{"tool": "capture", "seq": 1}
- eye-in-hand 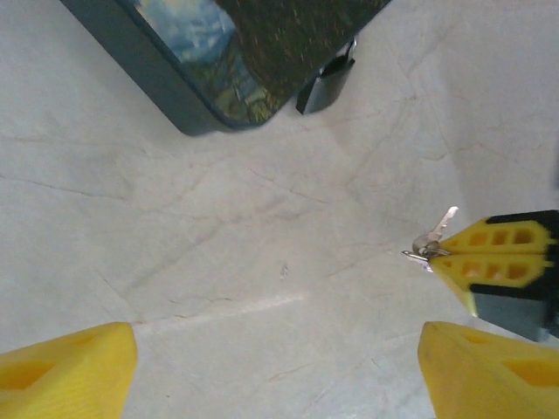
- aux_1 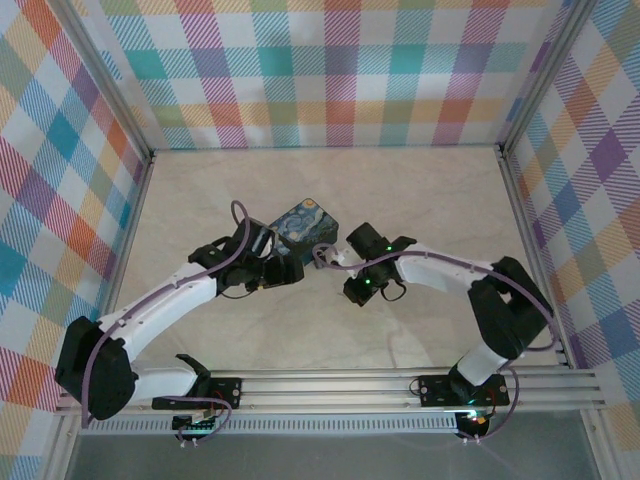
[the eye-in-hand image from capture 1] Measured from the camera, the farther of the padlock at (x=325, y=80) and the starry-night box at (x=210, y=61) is the padlock.
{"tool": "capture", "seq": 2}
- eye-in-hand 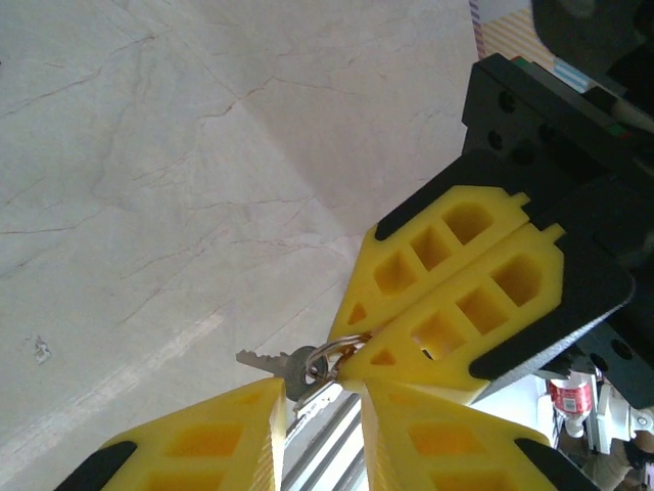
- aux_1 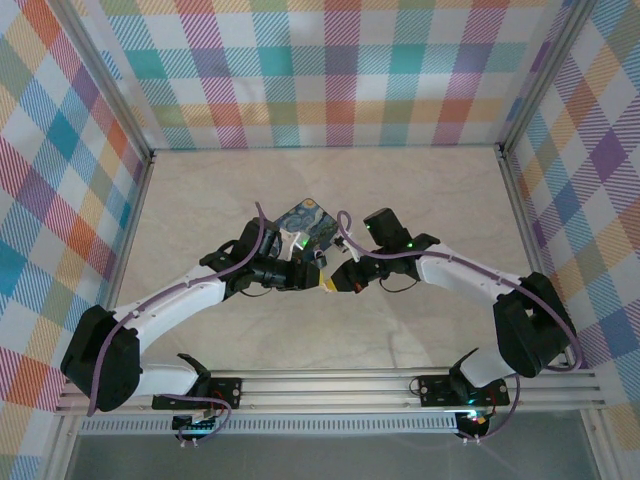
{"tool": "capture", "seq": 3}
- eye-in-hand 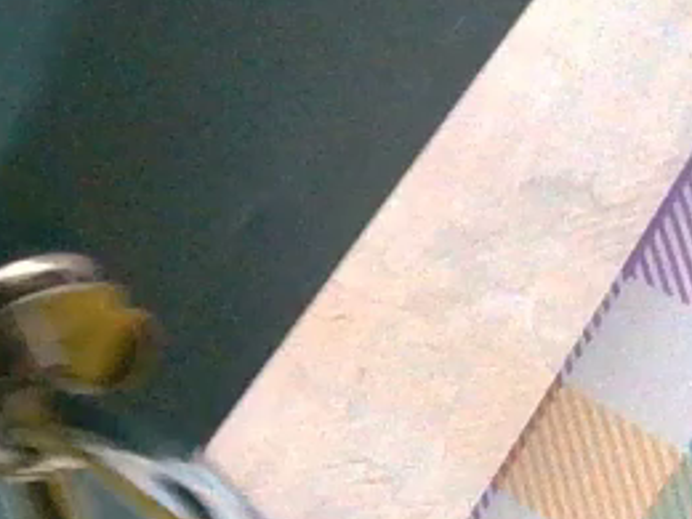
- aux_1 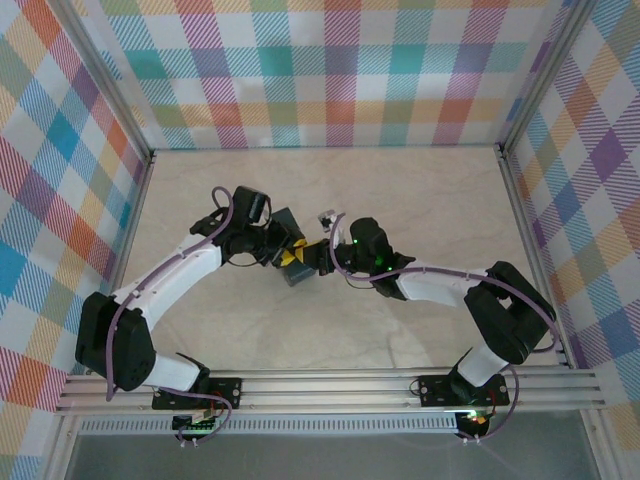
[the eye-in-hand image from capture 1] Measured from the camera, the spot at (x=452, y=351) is 3.0 in away.
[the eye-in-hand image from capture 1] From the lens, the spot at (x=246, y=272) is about 8.2 in away.
